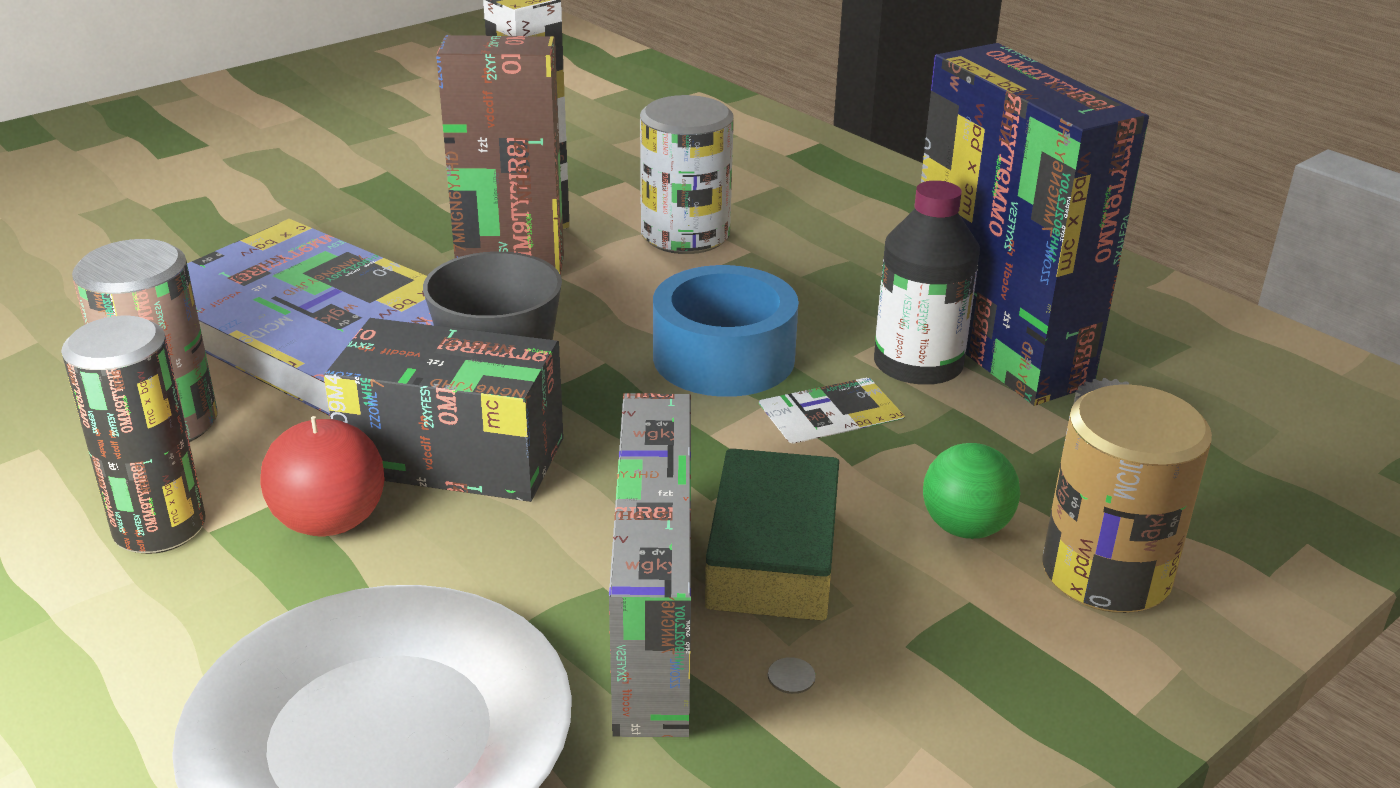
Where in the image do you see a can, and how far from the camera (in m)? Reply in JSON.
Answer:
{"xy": [686, 173], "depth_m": 1.097}

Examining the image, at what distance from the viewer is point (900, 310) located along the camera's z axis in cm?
95.9

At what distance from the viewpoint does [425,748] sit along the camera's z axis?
691 millimetres

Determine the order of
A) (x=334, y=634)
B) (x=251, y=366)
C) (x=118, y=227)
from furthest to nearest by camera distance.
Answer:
(x=118, y=227), (x=251, y=366), (x=334, y=634)

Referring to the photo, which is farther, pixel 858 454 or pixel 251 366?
pixel 251 366

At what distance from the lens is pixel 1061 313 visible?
0.926m

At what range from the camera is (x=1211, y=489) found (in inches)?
34.87

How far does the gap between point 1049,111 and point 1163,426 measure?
0.233 m

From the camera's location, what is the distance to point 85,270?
2.784 feet

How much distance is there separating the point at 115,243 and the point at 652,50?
2.579 feet

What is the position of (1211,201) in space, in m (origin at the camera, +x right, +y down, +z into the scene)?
(1.130, -0.425, 3.102)

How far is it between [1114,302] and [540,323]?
1.498ft

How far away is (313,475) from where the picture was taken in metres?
0.793

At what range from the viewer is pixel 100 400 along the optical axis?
75.3cm

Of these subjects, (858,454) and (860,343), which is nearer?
(858,454)

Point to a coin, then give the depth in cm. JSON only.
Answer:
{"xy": [791, 675], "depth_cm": 74.0}

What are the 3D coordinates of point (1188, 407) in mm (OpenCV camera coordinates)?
(266, 7, 764)

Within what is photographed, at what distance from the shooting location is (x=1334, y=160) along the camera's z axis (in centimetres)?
239.3

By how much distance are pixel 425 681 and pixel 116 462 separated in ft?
0.711
